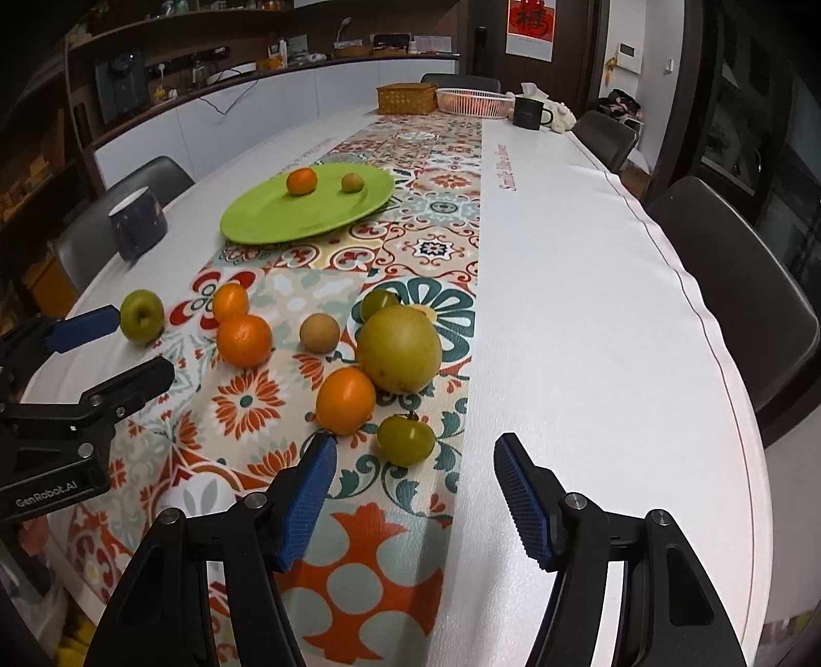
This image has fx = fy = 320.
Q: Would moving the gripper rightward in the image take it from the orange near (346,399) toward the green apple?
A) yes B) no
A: B
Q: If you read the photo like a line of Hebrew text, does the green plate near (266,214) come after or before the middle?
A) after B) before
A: A
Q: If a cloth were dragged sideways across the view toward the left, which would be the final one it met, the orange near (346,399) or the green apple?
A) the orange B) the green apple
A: B
